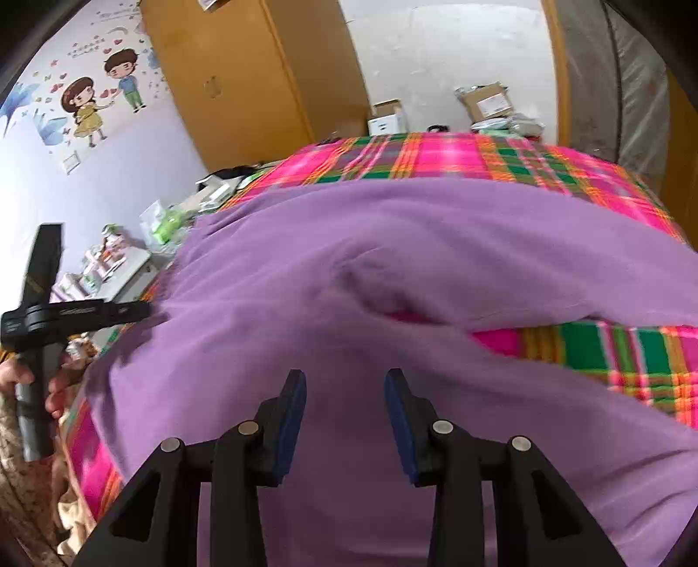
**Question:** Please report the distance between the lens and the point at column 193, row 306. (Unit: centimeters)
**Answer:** Approximately 21.3 centimeters

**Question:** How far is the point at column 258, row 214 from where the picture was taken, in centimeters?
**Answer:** Approximately 28.4 centimeters

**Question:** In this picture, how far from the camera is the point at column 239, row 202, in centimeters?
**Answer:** Approximately 39.9 centimeters

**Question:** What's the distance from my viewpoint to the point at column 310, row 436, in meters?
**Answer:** Approximately 0.127 meters

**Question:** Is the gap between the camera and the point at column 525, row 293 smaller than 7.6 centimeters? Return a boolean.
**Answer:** False

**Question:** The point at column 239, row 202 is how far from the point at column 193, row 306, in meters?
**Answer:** Approximately 0.259 meters

